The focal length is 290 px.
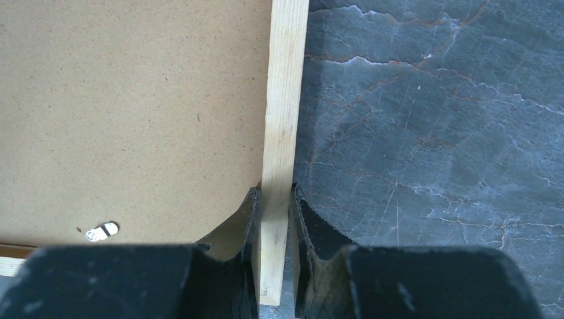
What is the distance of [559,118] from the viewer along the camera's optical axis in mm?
140

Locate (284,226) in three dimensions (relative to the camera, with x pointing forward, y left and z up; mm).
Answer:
(149, -2, -34)

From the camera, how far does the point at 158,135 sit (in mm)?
148

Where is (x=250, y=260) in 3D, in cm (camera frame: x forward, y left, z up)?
(7.2, 0.8, -2.5)

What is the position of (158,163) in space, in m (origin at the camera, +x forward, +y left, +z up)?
(0.153, 0.065, -0.001)

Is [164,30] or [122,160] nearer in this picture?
[164,30]

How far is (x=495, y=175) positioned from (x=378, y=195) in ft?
0.202

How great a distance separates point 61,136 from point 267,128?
113 mm

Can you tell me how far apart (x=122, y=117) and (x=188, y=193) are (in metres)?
0.052

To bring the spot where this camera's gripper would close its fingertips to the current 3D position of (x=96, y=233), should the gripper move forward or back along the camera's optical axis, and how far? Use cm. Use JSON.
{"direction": "forward", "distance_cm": 2.0}

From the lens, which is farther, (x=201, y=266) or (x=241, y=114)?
(x=241, y=114)

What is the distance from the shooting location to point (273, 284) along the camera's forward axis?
161 millimetres

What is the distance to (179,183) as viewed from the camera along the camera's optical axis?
0.157 meters

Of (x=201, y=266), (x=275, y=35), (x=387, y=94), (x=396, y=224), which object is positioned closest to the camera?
(x=201, y=266)

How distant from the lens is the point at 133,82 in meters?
0.140

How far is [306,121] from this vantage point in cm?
14.8

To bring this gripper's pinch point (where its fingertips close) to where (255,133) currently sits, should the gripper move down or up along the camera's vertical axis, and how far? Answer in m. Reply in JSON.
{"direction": "up", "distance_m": 0.030}

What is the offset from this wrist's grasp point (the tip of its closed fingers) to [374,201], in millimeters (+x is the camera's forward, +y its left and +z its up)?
(12, -54, -6)

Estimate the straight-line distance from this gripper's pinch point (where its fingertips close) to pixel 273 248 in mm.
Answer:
30

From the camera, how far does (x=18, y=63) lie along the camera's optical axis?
0.140 m

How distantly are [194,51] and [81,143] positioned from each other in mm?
81

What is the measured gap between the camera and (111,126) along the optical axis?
0.148 metres

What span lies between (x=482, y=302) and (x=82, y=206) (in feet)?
0.632

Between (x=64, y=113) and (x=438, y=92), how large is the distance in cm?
18.9

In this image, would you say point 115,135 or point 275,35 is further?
point 115,135

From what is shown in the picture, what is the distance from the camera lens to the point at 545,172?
14.9cm

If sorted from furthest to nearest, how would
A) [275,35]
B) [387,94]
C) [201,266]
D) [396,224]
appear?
[396,224] > [387,94] > [275,35] > [201,266]
